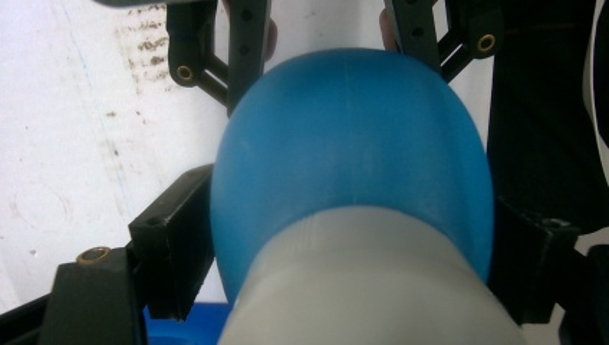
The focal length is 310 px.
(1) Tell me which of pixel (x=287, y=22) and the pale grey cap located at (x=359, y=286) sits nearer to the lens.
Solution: The pale grey cap located at (x=359, y=286).
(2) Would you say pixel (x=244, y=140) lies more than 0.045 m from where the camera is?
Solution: Yes.
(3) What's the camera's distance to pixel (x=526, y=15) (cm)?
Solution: About 28 cm.
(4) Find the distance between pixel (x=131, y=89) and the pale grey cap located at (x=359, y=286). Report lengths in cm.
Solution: About 26 cm.
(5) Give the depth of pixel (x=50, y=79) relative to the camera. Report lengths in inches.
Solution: About 10 in.
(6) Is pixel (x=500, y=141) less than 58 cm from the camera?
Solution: Yes.
